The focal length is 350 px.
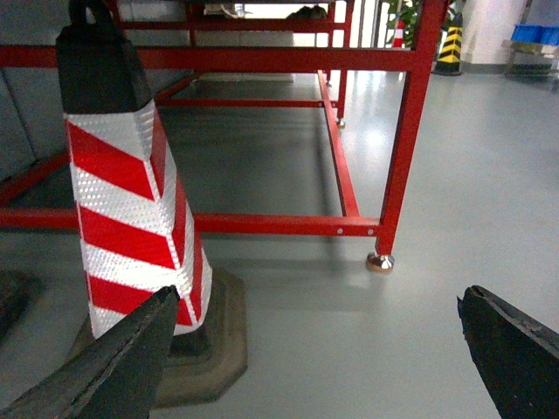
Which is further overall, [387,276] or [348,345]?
[387,276]

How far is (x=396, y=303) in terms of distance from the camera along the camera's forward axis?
903 millimetres

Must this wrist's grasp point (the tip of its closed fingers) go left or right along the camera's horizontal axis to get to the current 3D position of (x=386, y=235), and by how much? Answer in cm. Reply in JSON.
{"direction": "right", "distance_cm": 27.1}

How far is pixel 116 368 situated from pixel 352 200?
1.038 meters

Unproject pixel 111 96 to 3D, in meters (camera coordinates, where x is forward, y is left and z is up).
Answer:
(0.494, 0.246, 0.172)

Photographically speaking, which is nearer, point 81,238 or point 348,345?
point 81,238

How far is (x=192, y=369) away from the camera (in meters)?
0.694

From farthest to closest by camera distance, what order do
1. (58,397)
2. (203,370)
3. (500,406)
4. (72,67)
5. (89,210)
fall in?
(203,370)
(89,210)
(72,67)
(500,406)
(58,397)

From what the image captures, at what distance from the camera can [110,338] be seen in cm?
7.9

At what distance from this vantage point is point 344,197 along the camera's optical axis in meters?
1.096

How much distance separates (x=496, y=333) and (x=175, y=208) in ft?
2.003

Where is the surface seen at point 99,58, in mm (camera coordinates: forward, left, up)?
(473, 253, 218)

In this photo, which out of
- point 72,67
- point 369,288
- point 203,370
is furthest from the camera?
point 369,288

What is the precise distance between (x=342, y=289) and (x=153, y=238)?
545mm

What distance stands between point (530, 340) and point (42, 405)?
95 mm

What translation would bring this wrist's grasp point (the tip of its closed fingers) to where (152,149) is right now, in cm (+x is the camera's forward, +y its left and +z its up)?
(45.6, 22.1, 13.1)

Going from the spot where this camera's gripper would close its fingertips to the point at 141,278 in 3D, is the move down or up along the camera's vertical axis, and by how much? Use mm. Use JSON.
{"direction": "down", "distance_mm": 86}

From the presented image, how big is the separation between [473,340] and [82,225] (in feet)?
1.985

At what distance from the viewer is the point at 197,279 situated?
2.351 feet

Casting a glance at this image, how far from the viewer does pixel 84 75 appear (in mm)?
480

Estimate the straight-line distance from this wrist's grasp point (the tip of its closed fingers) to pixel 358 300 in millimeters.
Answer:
853

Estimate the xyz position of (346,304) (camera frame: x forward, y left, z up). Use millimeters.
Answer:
(902, -158, -224)

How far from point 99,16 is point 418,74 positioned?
1.939 ft

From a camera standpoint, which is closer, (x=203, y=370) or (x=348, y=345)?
(x=203, y=370)

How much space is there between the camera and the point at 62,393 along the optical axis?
64 millimetres

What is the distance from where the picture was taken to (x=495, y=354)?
83mm

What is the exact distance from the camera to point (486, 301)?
86 mm
